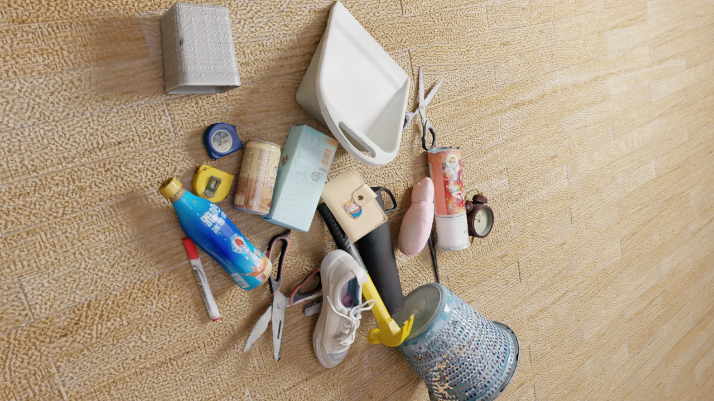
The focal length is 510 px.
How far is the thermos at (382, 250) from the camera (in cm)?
98.7
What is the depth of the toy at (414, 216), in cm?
101.7
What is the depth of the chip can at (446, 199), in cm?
108.6
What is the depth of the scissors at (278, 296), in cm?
88.4
